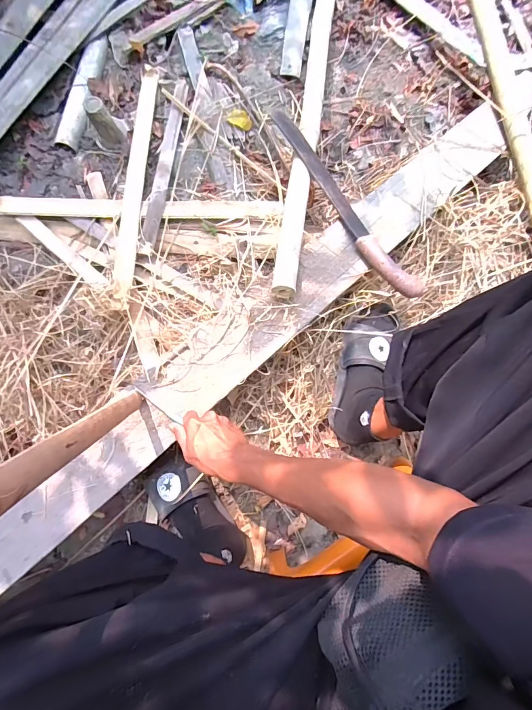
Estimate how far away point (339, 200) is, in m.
0.62
